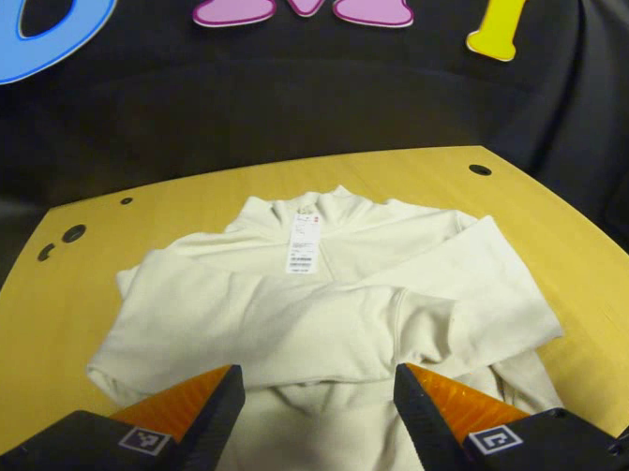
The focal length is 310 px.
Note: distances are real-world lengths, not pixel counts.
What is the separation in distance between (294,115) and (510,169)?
19.36 inches

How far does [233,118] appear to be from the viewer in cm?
47.0

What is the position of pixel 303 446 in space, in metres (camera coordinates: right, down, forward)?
(-0.010, 0.190, 0.183)

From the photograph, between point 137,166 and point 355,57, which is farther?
point 137,166

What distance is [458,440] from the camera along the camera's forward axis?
0.215 feet

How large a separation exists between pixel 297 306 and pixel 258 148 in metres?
0.386

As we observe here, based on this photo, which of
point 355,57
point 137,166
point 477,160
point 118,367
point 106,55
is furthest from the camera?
point 477,160

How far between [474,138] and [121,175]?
0.795m

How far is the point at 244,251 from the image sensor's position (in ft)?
1.215

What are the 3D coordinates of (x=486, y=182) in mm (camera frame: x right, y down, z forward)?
(344, -123, 522)

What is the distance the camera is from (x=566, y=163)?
1.913 ft

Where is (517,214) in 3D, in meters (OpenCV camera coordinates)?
(0.346, -0.041, 0.427)

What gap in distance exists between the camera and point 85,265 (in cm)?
37.7

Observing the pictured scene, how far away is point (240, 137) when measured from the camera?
510 mm

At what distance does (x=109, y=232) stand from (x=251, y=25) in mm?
448

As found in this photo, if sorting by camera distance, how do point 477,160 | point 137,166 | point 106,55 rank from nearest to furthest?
1. point 106,55
2. point 137,166
3. point 477,160

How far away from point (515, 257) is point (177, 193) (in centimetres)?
57.0

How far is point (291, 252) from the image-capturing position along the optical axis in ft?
1.224

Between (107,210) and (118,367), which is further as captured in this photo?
(107,210)

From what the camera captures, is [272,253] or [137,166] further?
[137,166]

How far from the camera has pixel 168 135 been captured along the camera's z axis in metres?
0.459

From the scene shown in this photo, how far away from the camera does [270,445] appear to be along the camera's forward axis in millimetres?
184
